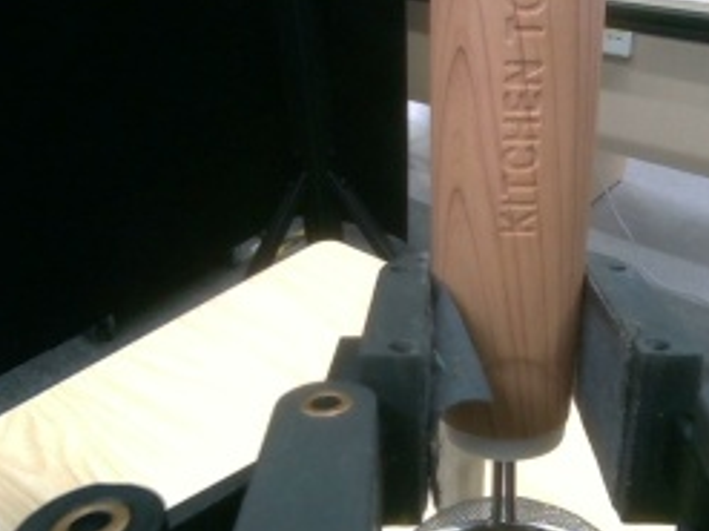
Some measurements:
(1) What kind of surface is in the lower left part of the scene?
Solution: A pale, wood-grain tabletop
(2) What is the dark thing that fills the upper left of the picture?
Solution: A large black panel or screen
(3) Pick the farther one: the spot at (477, 431) or the spot at (96, 305).
Solution: Of the two, the spot at (477, 431) and the spot at (96, 305), the farther is the spot at (96, 305).
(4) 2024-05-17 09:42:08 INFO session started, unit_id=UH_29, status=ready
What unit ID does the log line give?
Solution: The log line gives the unit ID as UH_29.
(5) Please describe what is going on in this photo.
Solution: A dark gripper is holding a kitchen utensil upright by its wood-look handle, with metal wires and mesh showing below it. Behind it are a light table with a wood grain, a large black panel and a patch of grey floor.
(6) Say whether the strainer handle near (512, 162) is located less than 2 in from the camera that shot this. Reply YES or NO.
Solution: NO
(7) How far back from the lens is the spot at (388, 368)?
Solution: The picture puts the spot at (388, 368) at a depth of 3 in.
